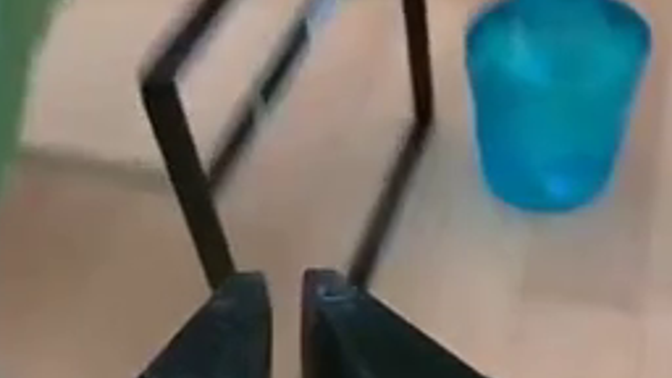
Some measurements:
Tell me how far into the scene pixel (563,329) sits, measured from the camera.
362 millimetres
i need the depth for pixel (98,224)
429 millimetres
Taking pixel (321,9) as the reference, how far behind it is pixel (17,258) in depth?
131 millimetres
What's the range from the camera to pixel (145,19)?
285 millimetres
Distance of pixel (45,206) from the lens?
443 millimetres
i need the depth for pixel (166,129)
211 millimetres
